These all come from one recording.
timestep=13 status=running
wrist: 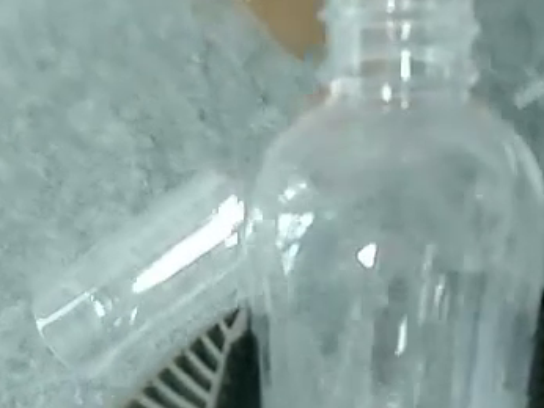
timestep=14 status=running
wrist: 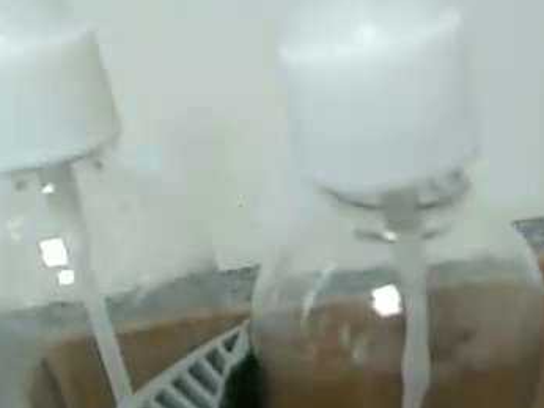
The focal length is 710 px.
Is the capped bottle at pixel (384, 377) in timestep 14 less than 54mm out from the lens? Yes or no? No.
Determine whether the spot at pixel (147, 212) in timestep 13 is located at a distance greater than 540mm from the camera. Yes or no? No.
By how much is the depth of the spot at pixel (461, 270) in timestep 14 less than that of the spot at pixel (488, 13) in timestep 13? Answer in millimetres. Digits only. 142
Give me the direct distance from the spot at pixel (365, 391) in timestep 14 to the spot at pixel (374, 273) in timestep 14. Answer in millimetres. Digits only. 18
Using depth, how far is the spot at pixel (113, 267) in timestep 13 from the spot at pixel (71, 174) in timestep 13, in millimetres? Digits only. 52
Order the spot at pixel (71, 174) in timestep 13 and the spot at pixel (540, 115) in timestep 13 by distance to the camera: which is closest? spot at pixel (540, 115) in timestep 13
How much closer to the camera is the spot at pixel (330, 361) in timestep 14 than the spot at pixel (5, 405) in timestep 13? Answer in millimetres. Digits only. 200
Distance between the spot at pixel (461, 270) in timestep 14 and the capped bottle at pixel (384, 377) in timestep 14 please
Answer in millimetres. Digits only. 20
